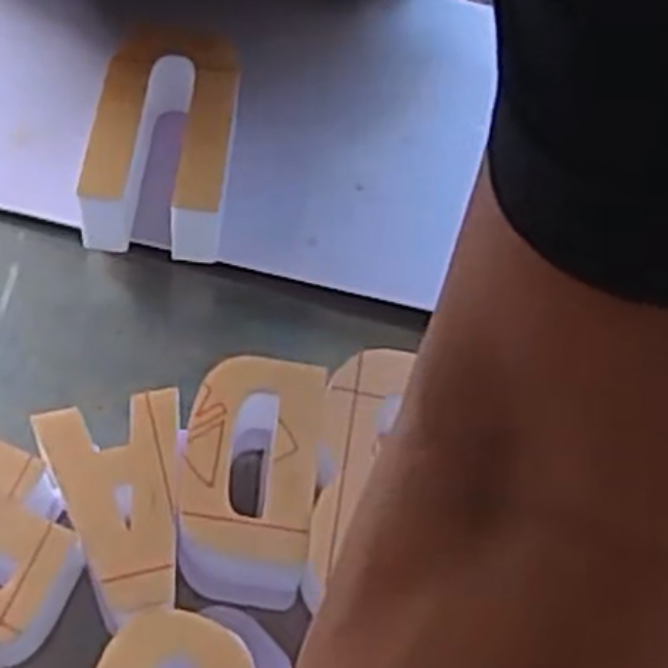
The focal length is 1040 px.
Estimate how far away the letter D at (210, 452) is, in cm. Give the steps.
Opposite edges: (260, 356), (229, 604)
Real span ≈ 10.4 cm
Span in pixels = √((260 − 229)² + (604 − 356)²) = 250 px
Depth = focal length × real span ÷ span in pixels = 1040 × 10.4 ÷ 250 = 43.3 cm
